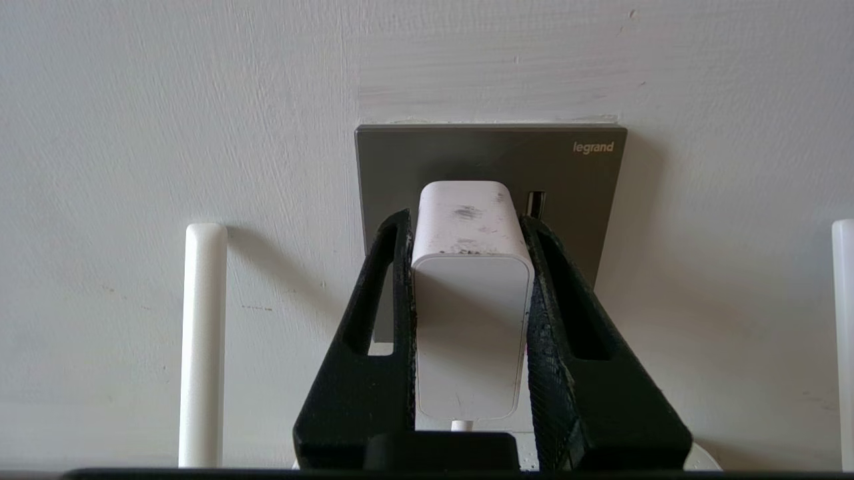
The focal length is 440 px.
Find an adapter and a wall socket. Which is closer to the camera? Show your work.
Adapter: at (467, 294), depth ~ 10.5 cm
Wall socket: at (574, 174), depth ~ 13.8 cm
Compare the depths: 10.5 < 13.8
Answer: adapter
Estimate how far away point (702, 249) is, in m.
0.157
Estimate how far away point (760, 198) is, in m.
0.148
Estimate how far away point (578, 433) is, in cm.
6.8
